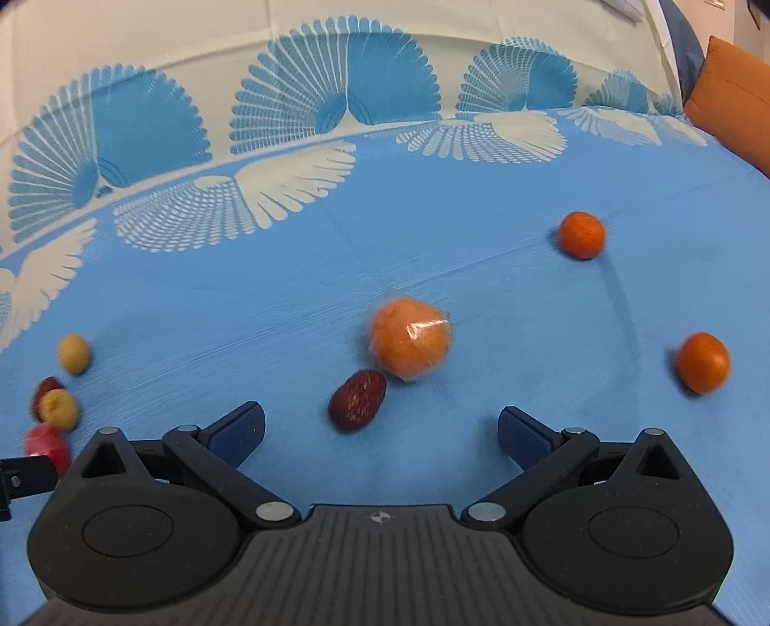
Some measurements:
Judging by the image, how wide do you think the red fruit at (354, 405) is (centimetres)? Just the number.
1.9

Okay, and how long is the red fruit at (354, 405) (centimetres)? Just the number.
3.0

Range to the red fruit at (354, 405) (centimetres)? Just the number.
14.9

